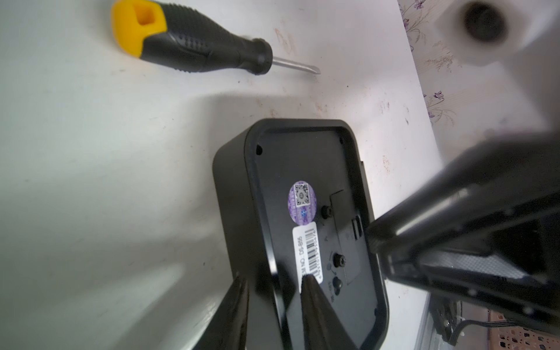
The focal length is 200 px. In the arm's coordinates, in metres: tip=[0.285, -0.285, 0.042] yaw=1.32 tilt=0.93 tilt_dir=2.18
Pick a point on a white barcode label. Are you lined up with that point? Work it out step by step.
White barcode label: at (308, 252)
Spot straight below the gripper: (276, 283)
Offset right in the picture ≈ 0.019 m
Offset up in the picture ≈ 0.012 m
Picture right, in the arm's axes = (cos(yaw), sin(yaw)) = (cos(1.32), sin(1.32)) = (0.248, 0.969)
Picture up, in the arm's axes = (-sin(yaw), cos(yaw)) = (-0.969, 0.248)
Move = offset right · picture right + offset up · picture up = 0.019 · (0.248, 0.969) + 0.012 · (-0.969, 0.248) = (-0.007, 0.021) m
Target = tip + move = (0.285, -0.285) + (-0.007, 0.021) = (0.278, -0.264) m
Distance to move = √((-0.007)² + 0.021²) = 0.022 m
Lined up (within 0.02 m)? 0.022 ≥ 0.02, so no
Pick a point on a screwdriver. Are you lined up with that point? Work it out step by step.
Screwdriver: at (193, 42)
Spot straight below the gripper: (276, 283)
Offset right in the picture ≈ -0.043 m
Offset up in the picture ≈ 0.108 m
Picture right, in the arm's axes = (cos(yaw), sin(yaw)) = (cos(1.32), sin(1.32)) = (0.248, 0.969)
Picture up, in the arm's axes = (-sin(yaw), cos(yaw)) = (-0.969, 0.248)
Move = offset right · picture right + offset up · picture up = -0.043 · (0.248, 0.969) + 0.108 · (-0.969, 0.248) = (-0.115, -0.015) m
Target = tip + move = (0.285, -0.285) + (-0.115, -0.015) = (0.170, -0.300) m
Distance to move = √((-0.115)² + (-0.015)²) = 0.116 m
Lined up (within 0.02 m)? 0.116 ≥ 0.02, so no
